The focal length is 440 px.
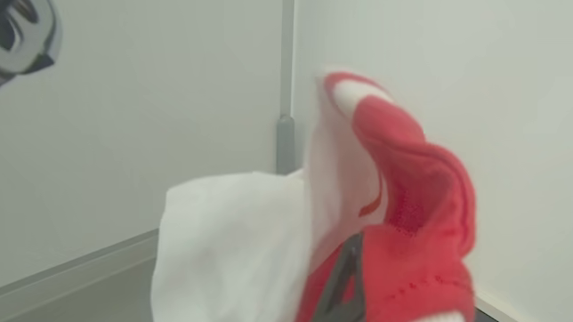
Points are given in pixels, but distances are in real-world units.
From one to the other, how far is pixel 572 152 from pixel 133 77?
2.176 feet

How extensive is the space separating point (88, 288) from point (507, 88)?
793 mm

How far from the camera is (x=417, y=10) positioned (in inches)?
27.12

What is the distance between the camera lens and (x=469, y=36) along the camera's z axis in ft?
2.076

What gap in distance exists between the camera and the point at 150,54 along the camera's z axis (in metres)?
0.749

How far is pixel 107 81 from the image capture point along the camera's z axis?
726 mm

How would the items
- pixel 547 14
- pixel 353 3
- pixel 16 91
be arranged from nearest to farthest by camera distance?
pixel 547 14 < pixel 16 91 < pixel 353 3

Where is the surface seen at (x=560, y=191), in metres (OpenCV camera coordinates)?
(0.392, 0.041, 0.578)

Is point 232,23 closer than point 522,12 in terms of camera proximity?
No

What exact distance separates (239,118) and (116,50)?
0.859 ft

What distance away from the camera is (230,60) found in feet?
2.777

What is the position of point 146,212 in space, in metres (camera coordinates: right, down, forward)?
(-0.254, 0.095, 0.854)

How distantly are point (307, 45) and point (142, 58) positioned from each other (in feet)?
1.033

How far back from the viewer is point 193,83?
2.680 feet

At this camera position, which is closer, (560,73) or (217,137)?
(560,73)

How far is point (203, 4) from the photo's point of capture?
2.535 feet

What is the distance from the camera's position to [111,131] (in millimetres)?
758

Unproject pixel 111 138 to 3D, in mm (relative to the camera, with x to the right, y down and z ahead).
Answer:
(-275, -34, 763)

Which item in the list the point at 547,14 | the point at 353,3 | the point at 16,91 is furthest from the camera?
the point at 353,3

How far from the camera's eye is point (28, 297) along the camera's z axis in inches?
30.73

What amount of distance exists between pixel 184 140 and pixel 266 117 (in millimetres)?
184

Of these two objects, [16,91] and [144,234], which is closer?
[16,91]

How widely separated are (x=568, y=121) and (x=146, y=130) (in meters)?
0.659
